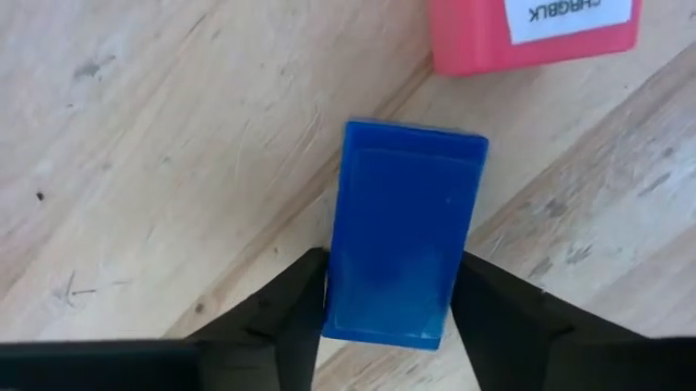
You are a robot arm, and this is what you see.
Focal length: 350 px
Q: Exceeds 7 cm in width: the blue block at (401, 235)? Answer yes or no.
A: no
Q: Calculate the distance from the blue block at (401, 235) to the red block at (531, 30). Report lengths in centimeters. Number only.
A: 5
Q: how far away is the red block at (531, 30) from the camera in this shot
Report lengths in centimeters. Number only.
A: 7
